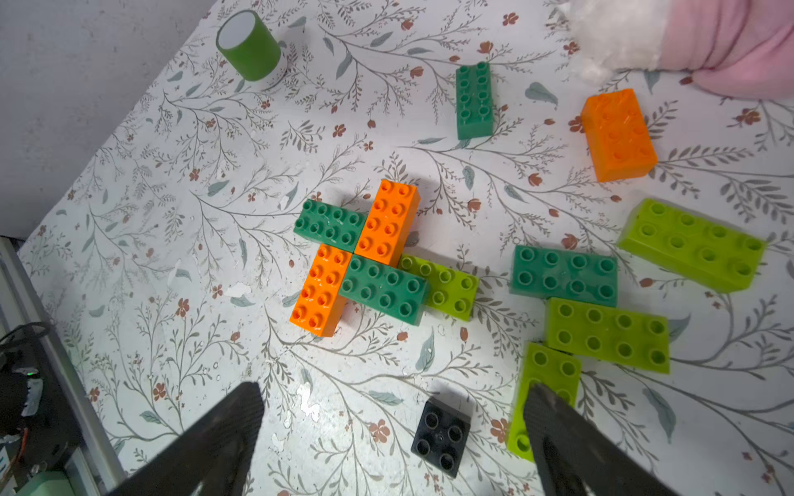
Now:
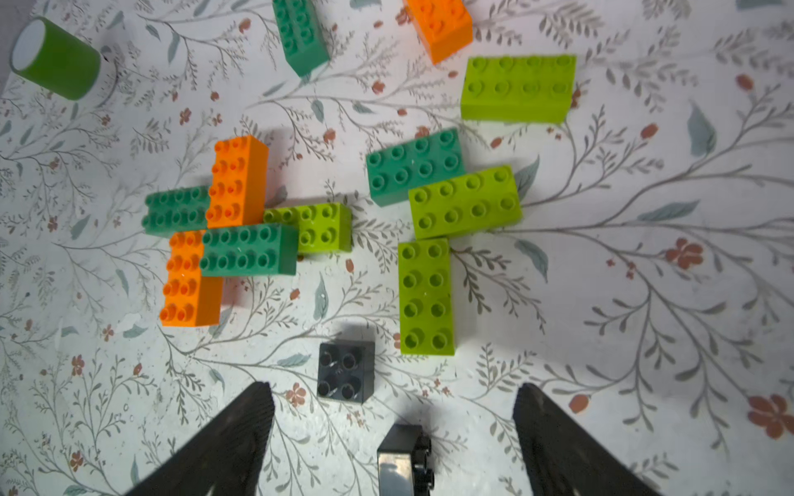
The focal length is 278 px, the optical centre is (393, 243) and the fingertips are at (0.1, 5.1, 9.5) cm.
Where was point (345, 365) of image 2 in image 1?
[451, 436]
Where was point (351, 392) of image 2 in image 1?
[450, 464]
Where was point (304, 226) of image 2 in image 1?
[440, 286]
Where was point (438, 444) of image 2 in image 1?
out of view
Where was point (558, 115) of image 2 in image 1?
[726, 288]
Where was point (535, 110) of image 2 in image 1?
[705, 276]
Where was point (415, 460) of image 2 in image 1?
out of view
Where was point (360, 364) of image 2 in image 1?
[462, 440]
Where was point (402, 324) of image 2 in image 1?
[515, 422]
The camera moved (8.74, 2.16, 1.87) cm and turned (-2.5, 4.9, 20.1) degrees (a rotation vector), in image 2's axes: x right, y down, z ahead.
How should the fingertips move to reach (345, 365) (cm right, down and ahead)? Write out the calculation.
Match in image 1: (451, 436)
Lens distortion: small
Without the rotation = (451, 436) rotated by (2.5, -4.9, -20.1) degrees = (483, 389)
Parallax in x = 483 - 345 = 138 px
Pixels from centre = 483 - 393 = 90 px
Depth = (focal length × move right - pixels from centre × move ahead) / parallax = (278 × 8.74 - 90 × 1.87) / 138 = (2429.72 - 168.3) / 138 = 2261.42 / 138 = 16.4 cm
Right of the camera ≈ -2.8 cm
Down from the camera ≈ 6.8 cm
From the fingertips = (right, down, depth) - fingertips = (-2.8, 6.8, 16.4) - (0.1, 5.1, 9.5) = (-2.9, 1.7, 6.9) cm
Is that point where the fingertips would close? no
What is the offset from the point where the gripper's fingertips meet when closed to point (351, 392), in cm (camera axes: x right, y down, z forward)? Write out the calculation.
Match in image 1: (450, 464)
Lens distortion: small
Without the rotation = (450, 464) rotated by (2.5, -4.9, -20.1) degrees = (491, 413)
Parallax in x = 491 - 351 = 140 px
Pixels from centre = 491 - 393 = 98 px
Depth = (focal length × move right - pixels from centre × move ahead) / parallax = (278 × 8.74 - 98 × 1.87) / 140 = (2429.72 - 183.26) / 140 = 2246.46 / 140 = 16.0 cm
Right of the camera ≈ -2.4 cm
Down from the camera ≈ 8.0 cm
From the fingertips = (right, down, depth) - fingertips = (-2.4, 8.0, 16.0) - (0.1, 5.1, 9.5) = (-2.5, 2.9, 6.5) cm
Is that point where the fingertips would close? no
